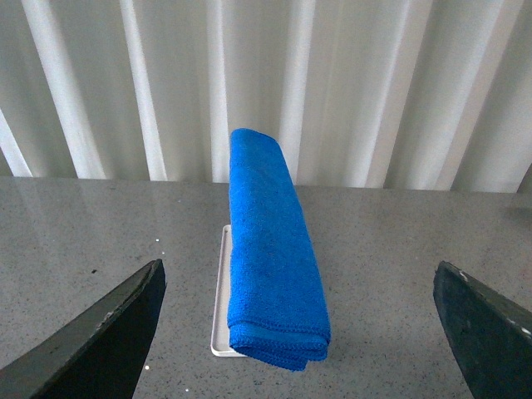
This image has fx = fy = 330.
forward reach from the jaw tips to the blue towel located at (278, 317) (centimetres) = 9.7
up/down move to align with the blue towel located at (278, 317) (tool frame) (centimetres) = down by 13.0
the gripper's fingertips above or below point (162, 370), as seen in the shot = above
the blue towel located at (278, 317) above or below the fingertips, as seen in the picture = below
